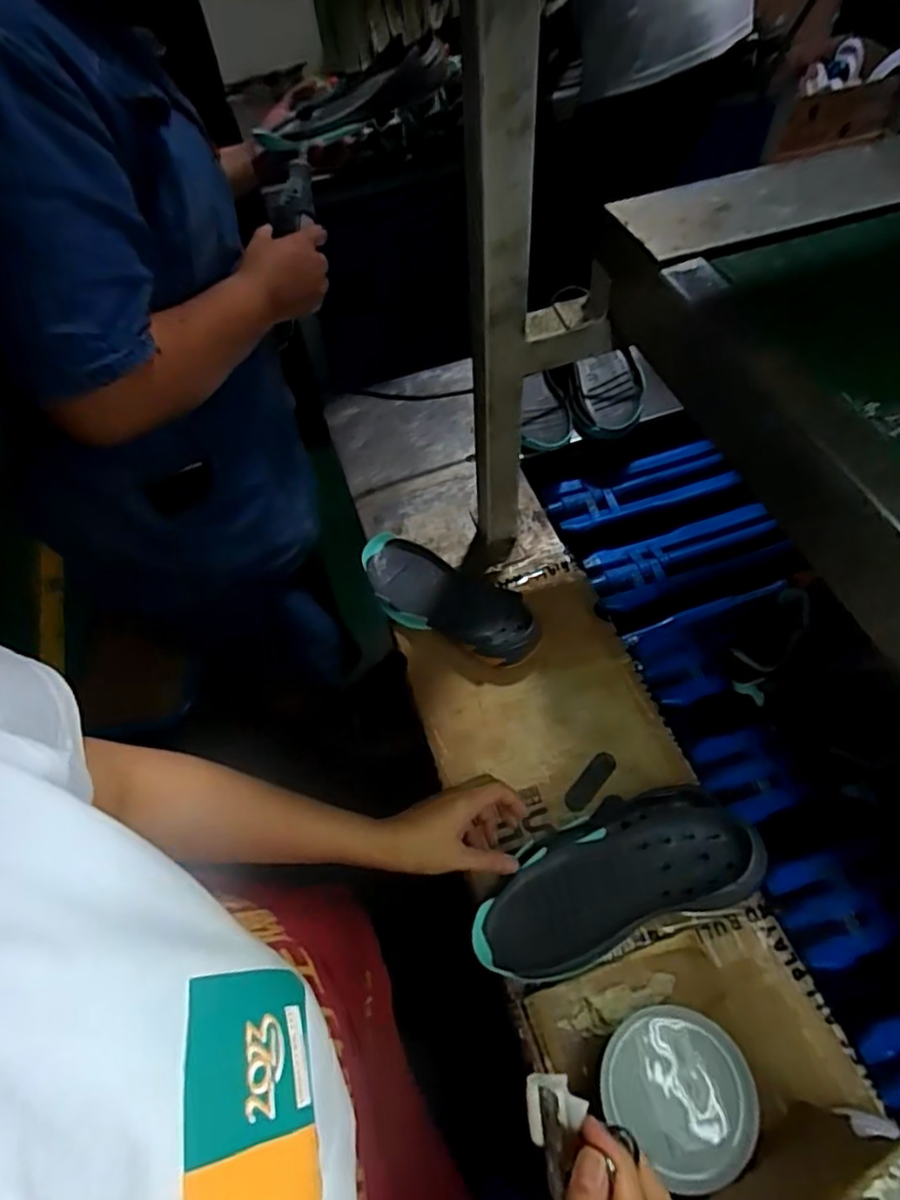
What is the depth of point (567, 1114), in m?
0.333
